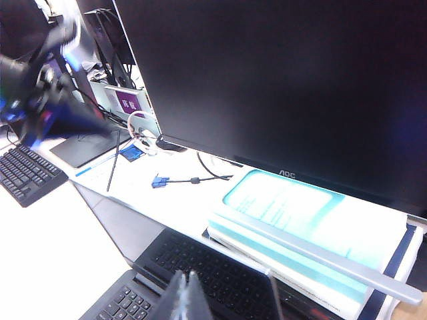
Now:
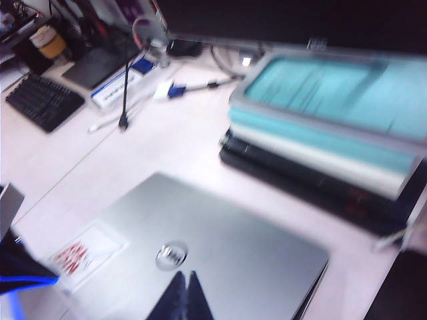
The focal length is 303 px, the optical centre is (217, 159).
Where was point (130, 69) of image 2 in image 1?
[119, 153]
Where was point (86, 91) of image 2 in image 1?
[71, 169]
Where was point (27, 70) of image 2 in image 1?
[16, 139]
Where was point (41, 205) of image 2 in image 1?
[2, 286]
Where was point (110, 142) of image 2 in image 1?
[87, 225]
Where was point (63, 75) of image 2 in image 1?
[51, 150]
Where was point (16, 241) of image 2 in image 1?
out of view
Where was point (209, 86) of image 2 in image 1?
[191, 181]
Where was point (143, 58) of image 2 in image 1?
[134, 144]
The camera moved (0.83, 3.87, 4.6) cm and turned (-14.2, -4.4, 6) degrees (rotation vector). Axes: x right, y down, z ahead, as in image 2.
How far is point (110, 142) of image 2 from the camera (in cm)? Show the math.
Match in image 1: (87, 225)
Lens distortion: small
With the camera's turn undone = (87, 225) rotated by (14.2, 4.4, -6) degrees = (120, 159)
Parallax in y = 159 - 142 = 17 px
Pixels from centre = 159 - 159 = 0 px
Depth = (focal length * move down - pixels from centre * move ahead) / parallax = (303 * 3.87 - 0 * 4.6) / 17 = (1172.61 - 0) / 17 = 1172.61 / 17 = 69.0 cm
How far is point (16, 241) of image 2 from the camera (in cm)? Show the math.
Match in image 1: out of view, so can't triangulate
Estimated depth: about 35.7 cm
